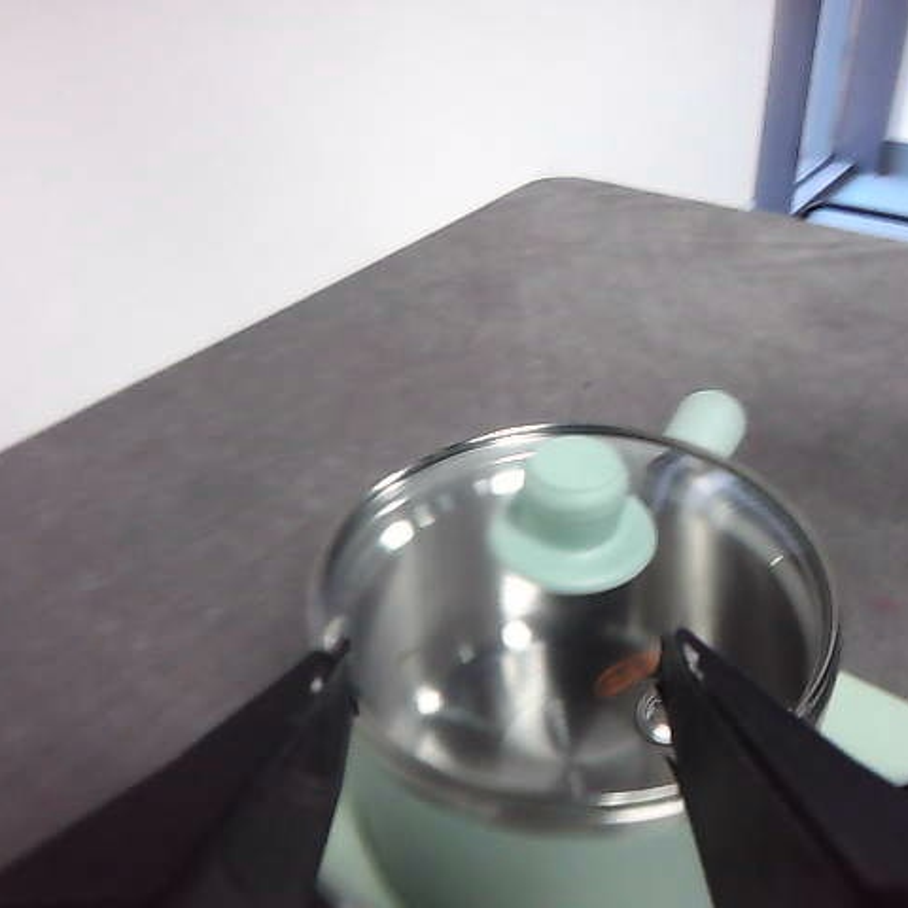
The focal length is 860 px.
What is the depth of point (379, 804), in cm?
25.0
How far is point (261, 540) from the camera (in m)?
0.50
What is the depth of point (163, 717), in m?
0.40
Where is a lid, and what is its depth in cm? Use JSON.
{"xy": [670, 547], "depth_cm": 31.6}
